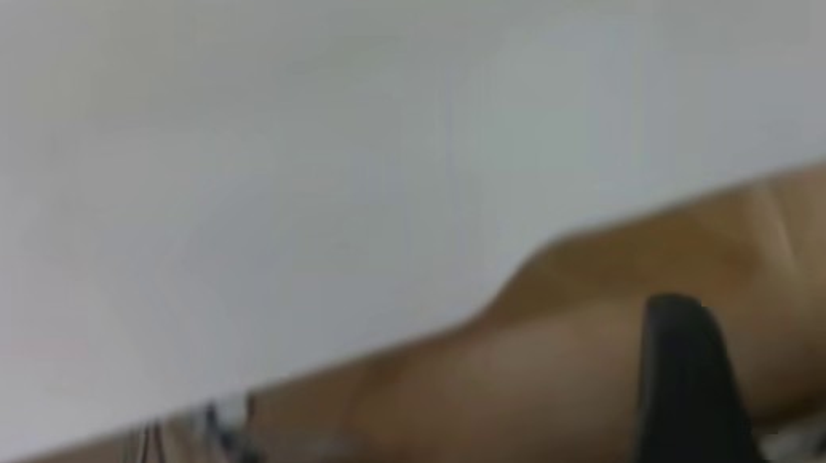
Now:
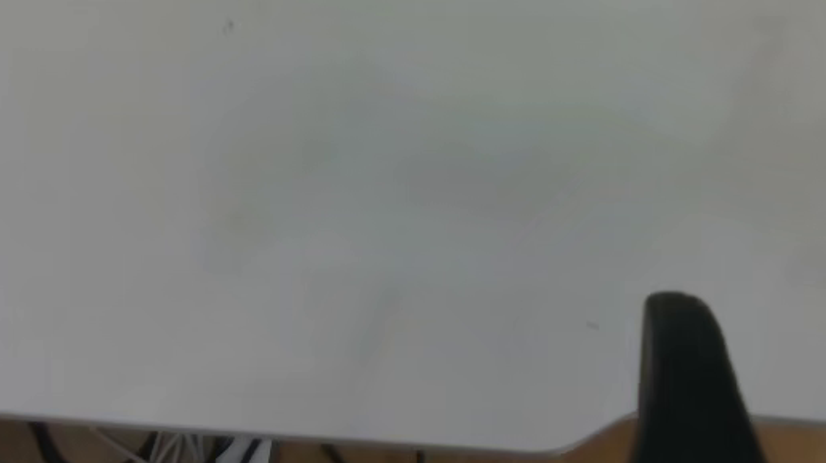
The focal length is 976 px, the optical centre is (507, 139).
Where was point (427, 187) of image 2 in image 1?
[228, 99]
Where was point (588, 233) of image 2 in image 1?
[416, 88]
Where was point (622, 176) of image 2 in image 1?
[431, 14]
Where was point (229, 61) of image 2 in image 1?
out of view
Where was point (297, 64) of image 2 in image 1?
[29, 10]
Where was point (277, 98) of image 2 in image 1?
[21, 57]
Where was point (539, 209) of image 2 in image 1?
[356, 81]
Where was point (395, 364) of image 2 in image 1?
[262, 293]
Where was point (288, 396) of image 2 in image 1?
[163, 365]
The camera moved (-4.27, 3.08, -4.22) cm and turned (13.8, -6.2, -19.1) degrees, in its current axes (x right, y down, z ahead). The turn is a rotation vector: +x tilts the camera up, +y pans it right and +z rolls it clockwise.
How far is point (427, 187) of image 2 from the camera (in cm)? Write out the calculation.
In image 1: (228, 99)
Lens distortion: small
Corrected for the turn = (228, 99) rotated by (-13.8, 6.2, 19.1) degrees = (325, 259)
Parallax in x = 325 - 427 = -102 px
Pixels from centre = 325 - 507 = -182 px
Depth = (focal length * move right - pixels from centre * move ahead) / parallax = (976 * (-4.27) - (-182) * (-4.22)) / (-102) = (-4167.52 - 768.04) / (-102) = -4935.56 / (-102) = 48.4 cm
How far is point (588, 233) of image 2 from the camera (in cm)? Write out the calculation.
In image 1: (416, 88)
Lens distortion: small
Corrected for the turn = (416, 88) rotated by (-13.8, 6.2, 19.1) degrees = (502, 311)
Parallax in x = 502 - 588 = -86 px
Pixels from centre = 502 - 507 = -5 px
Depth = (focal length * move right - pixels from centre * move ahead) / parallax = (976 * (-4.27) - (-5) * (-4.22)) / (-86) = (-4167.52 - 21.1) / (-86) = -4188.62 / (-86) = 48.7 cm
